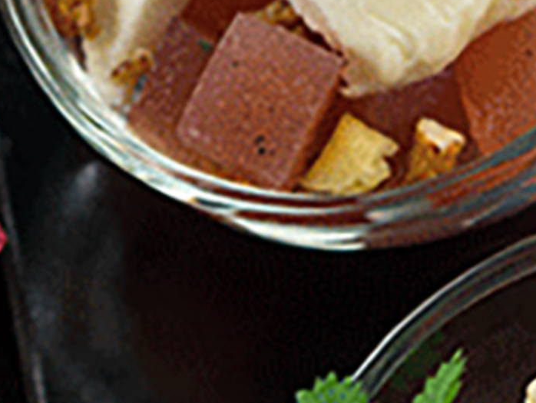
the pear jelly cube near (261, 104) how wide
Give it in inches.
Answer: about 0.7 inches
